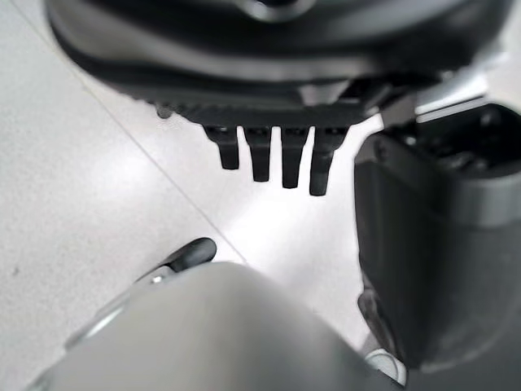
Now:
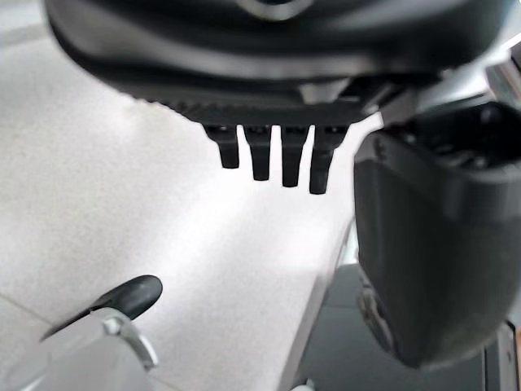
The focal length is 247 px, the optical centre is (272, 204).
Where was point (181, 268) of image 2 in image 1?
[301, 228]
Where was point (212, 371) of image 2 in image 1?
[312, 310]
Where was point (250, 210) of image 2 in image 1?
hidden
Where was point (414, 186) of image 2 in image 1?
on the gripper
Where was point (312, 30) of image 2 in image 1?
on the gripper
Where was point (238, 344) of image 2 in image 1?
[333, 298]
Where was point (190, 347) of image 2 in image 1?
[299, 288]
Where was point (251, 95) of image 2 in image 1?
on the gripper
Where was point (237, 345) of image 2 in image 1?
[332, 299]
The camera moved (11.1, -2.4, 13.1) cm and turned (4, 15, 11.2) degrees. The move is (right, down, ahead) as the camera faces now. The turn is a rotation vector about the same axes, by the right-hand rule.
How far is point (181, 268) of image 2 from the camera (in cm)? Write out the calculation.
In image 1: (301, 228)
Lens distortion: small
Corrected for the turn = (301, 228) rotated by (-4, -15, -11.2) degrees = (242, 246)
Parallax in x = 242 - 181 = 61 px
Pixels from centre = 242 - 272 = -30 px
Depth = (focal length * move right - pixels from centre * move ahead) / parallax = (247 * 11.1 - (-30) * 13.1) / 61 = (2741.7 - (-393)) / 61 = 3134.7 / 61 = 51.4 cm
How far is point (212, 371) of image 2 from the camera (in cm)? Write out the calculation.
In image 1: (312, 310)
Lens distortion: small
Corrected for the turn = (312, 310) rotated by (-4, -15, -11.2) degrees = (269, 325)
Parallax in x = 269 - 212 = 57 px
Pixels from centre = 269 - 272 = -3 px
Depth = (focal length * move right - pixels from centre * move ahead) / parallax = (247 * 11.1 - (-3) * 13.1) / 57 = (2741.7 - (-39.3)) / 57 = 2781 / 57 = 48.8 cm
